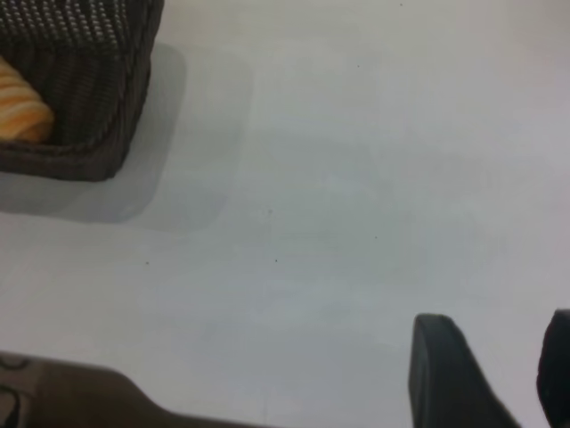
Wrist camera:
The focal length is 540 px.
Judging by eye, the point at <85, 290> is 0.433 m from the camera.
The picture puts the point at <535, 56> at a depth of 0.541 m.
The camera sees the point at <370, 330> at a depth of 0.420 m.
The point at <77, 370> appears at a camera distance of 0.406 m.
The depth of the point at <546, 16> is 0.565 m.
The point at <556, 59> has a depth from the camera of 0.541 m.
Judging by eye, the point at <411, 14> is 0.565 m from the camera.
